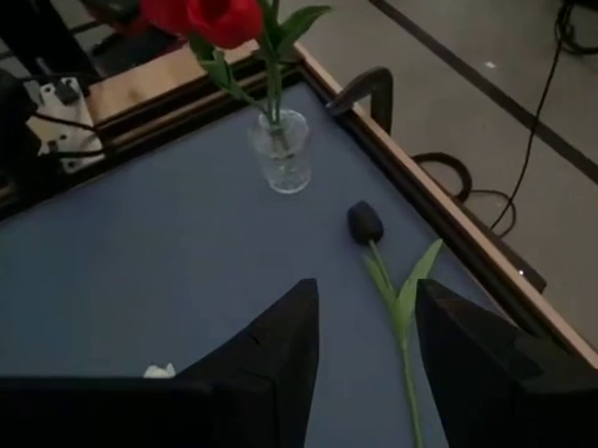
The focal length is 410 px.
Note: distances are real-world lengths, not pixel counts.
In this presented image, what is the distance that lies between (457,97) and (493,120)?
7.50 inches

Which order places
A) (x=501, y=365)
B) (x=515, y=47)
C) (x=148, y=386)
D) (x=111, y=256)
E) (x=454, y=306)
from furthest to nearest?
(x=515, y=47), (x=111, y=256), (x=454, y=306), (x=501, y=365), (x=148, y=386)

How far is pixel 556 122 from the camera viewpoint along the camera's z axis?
5.156 ft

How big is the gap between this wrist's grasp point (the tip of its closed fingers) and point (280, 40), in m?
0.224

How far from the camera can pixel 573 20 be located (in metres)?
1.858

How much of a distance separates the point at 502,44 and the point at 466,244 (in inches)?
73.76

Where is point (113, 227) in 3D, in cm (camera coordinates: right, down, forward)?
(-21.6, 0.4, 49.3)

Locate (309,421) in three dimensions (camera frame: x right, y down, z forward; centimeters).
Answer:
(1.0, 17.2, 35.1)

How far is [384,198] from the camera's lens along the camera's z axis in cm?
46.3

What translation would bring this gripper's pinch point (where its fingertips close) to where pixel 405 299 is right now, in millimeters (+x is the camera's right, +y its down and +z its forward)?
(84, 54, 278)

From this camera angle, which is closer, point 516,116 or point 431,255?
point 431,255

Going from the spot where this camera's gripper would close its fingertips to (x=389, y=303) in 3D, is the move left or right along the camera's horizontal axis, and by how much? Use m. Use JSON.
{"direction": "right", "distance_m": 0.070}

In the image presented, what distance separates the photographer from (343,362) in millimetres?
373

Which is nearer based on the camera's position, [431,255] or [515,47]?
[431,255]

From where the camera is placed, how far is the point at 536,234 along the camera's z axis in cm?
133.1

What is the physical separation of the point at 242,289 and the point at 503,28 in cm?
209.9

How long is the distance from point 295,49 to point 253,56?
0.208 feet

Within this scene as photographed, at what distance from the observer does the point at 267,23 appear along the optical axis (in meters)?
0.260

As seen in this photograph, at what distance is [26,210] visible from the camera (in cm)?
52.4

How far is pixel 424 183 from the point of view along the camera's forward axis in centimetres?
45.0

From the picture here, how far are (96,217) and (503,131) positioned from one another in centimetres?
156.9

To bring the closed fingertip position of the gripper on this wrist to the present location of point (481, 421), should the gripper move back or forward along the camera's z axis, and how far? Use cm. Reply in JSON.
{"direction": "back", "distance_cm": 4.0}

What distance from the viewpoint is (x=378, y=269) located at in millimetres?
411

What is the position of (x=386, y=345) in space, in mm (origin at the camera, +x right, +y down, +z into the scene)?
(84, 115, 376)

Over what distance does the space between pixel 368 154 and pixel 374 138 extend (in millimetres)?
23

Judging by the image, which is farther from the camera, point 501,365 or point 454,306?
point 454,306

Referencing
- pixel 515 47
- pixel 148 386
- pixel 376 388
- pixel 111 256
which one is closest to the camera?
pixel 148 386
